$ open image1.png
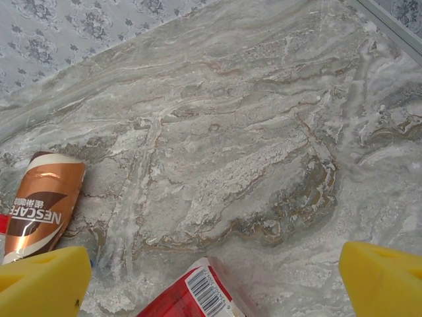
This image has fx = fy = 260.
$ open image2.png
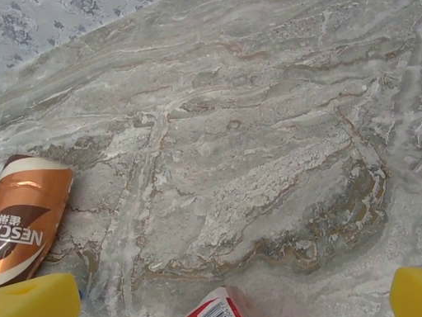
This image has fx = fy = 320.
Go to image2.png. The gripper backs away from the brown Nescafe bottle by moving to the right.
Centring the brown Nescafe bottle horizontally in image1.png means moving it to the right.
